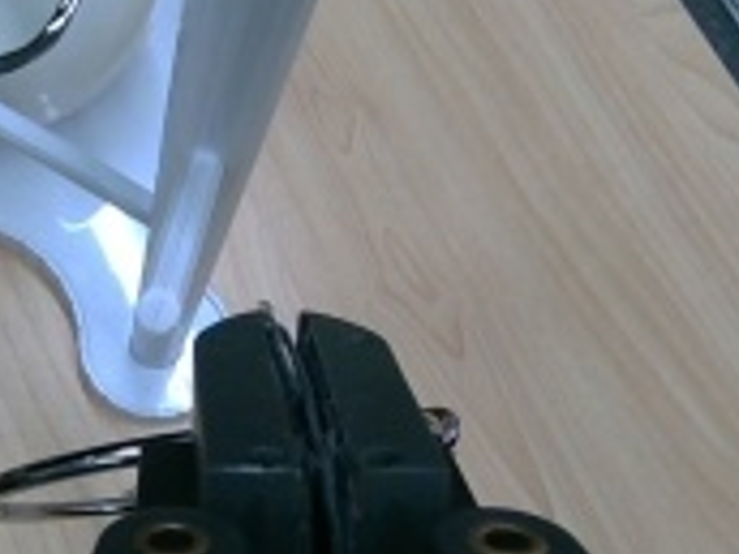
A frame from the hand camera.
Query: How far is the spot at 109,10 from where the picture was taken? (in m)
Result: 0.297 m
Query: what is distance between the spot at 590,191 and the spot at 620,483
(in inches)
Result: 4.9 in
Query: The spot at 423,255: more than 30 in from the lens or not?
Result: no
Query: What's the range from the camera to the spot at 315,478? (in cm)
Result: 8.6 cm
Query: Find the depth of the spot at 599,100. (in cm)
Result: 44.5 cm
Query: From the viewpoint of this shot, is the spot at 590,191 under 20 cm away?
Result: no
